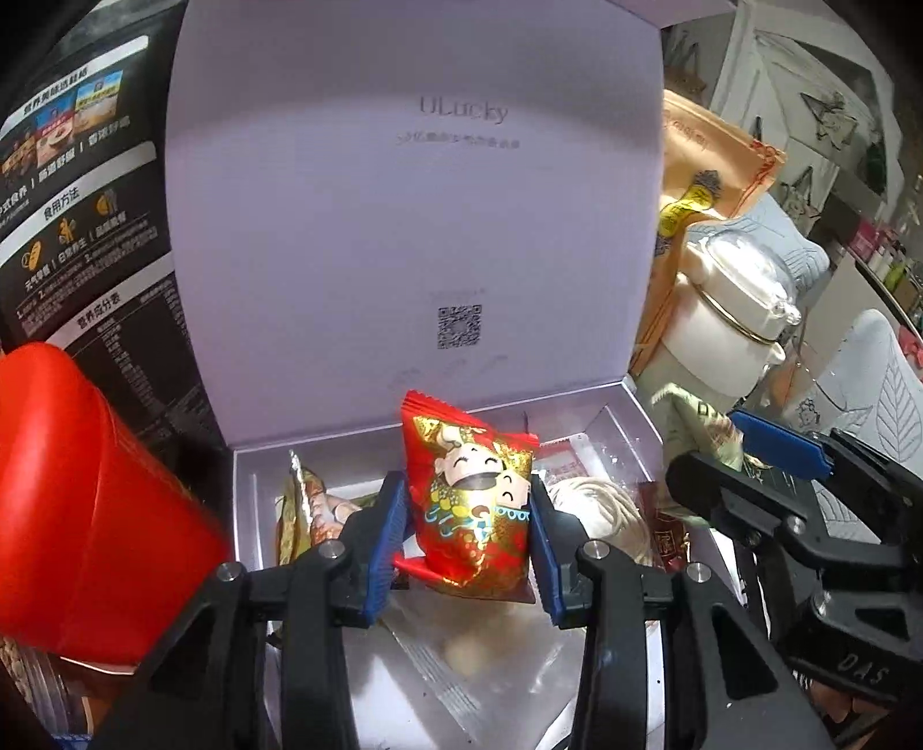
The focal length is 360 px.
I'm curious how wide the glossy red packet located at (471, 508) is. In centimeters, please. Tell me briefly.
To fit around the glossy red packet located at (471, 508), the fingers should spread 3.6 centimeters.

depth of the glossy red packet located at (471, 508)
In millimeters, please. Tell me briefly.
The camera sees the glossy red packet located at (471, 508) at a depth of 93 millimeters.

